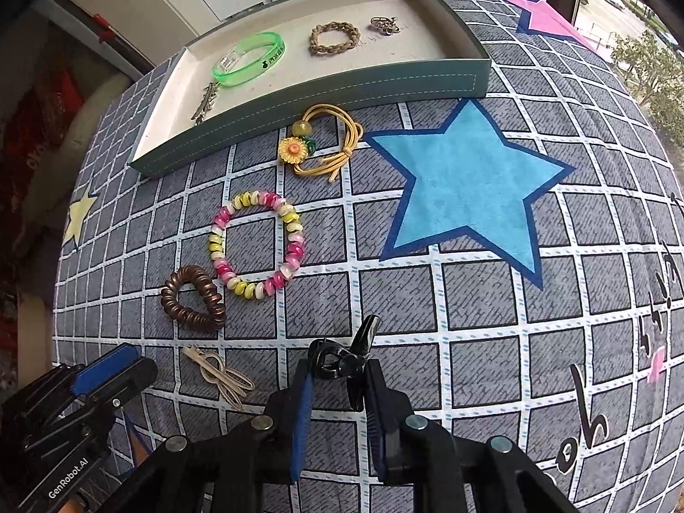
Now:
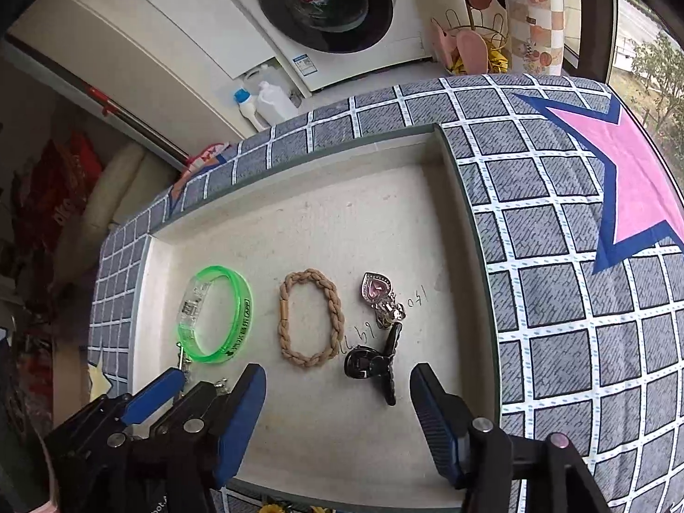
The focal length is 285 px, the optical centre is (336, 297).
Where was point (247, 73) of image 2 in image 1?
[235, 15]
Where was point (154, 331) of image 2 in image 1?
[174, 101]
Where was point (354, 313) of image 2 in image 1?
[365, 34]
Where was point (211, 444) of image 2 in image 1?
on the gripper
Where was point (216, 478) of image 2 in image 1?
on the gripper
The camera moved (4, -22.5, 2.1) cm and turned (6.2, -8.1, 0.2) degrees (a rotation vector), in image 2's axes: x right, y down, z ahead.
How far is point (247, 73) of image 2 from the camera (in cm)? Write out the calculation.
In image 1: (235, 15)
Lens distortion: too large to triangulate
Estimated depth ~ 94.0 cm
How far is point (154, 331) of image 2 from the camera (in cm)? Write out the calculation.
In image 1: (174, 101)
Lens distortion: too large to triangulate
Estimated depth ~ 24.5 cm
